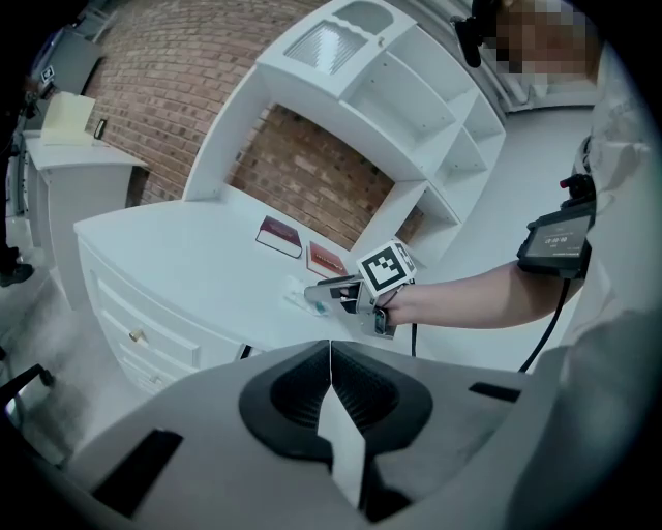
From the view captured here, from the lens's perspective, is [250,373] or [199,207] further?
[199,207]

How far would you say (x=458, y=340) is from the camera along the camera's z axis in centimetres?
65.4

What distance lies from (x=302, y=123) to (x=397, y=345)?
0.982 m

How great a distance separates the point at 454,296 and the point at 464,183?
0.799 metres

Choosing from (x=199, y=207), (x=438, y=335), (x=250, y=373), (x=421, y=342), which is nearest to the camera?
(x=250, y=373)

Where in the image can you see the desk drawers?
(136, 334)

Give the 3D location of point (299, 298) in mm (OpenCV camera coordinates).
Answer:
(-63, 72, 313)

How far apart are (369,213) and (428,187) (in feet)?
1.158

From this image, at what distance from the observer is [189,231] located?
0.303 m

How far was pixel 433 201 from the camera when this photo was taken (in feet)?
1.862

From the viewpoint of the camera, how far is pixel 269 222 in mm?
568

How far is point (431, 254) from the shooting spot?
2.177 ft

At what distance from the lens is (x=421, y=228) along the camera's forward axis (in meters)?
0.781

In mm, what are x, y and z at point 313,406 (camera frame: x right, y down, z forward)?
(-10, 90, 78)

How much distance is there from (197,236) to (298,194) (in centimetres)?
53.0

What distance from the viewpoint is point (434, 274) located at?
94.5cm

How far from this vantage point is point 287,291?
1.139 feet

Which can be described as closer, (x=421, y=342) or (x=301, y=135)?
(x=421, y=342)
